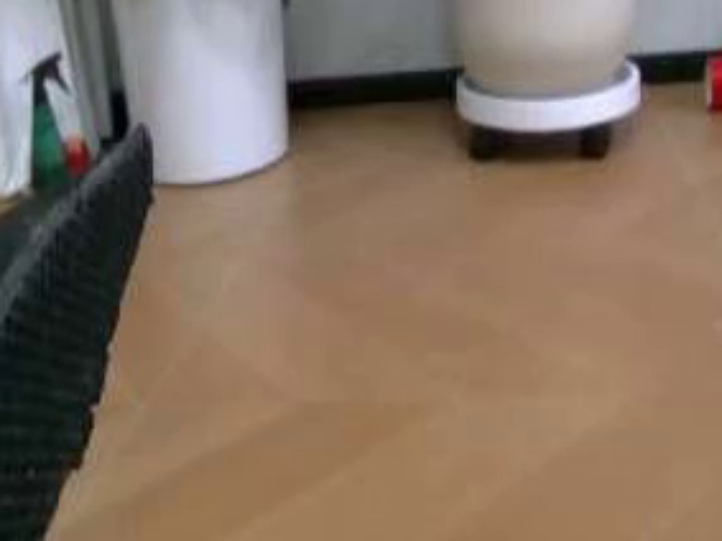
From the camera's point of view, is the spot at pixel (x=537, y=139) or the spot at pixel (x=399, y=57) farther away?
The spot at pixel (x=399, y=57).
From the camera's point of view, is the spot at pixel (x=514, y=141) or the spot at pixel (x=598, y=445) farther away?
The spot at pixel (x=514, y=141).
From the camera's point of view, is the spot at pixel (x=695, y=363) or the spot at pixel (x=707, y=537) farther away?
The spot at pixel (x=695, y=363).
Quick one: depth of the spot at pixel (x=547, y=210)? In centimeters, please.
146 cm.
